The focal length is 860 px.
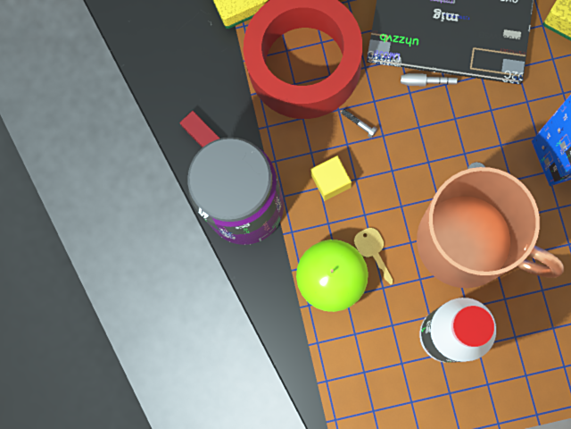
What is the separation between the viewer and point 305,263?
750 mm

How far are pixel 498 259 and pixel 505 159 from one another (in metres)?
0.10

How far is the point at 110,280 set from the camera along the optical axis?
155.2 centimetres

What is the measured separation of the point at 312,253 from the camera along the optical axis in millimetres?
751

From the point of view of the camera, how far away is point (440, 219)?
0.80 meters

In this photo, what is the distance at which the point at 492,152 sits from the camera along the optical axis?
0.81 m

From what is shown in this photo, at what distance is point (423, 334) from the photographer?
2.454 feet

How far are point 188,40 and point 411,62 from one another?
0.22 metres

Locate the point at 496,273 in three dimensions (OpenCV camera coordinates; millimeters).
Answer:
(168, 47, 682)

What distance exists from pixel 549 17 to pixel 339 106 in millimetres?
213

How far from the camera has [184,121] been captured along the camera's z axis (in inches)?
32.16

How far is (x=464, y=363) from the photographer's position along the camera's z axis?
775mm

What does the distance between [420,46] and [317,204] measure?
181mm

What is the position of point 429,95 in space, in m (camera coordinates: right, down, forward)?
(0.138, -0.114, 0.821)

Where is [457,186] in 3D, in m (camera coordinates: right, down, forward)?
(0.149, -0.024, 0.745)

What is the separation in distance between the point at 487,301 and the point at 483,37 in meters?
0.25

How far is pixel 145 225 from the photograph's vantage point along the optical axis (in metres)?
1.57

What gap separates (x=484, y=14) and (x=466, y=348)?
13.54 inches
